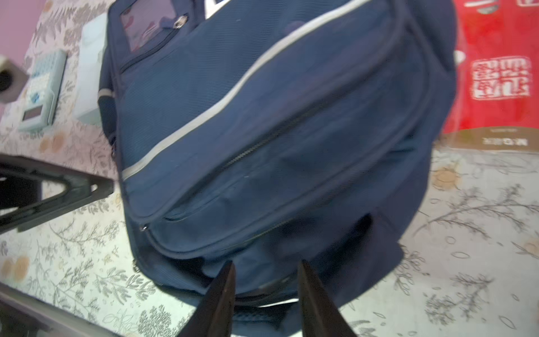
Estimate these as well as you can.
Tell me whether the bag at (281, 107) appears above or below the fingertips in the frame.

above

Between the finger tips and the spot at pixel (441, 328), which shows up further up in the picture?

the finger tips

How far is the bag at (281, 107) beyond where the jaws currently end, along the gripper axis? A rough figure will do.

about 0.04 meters

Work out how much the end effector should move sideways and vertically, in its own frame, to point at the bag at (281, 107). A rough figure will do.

0.01 meters right, 0.07 meters up

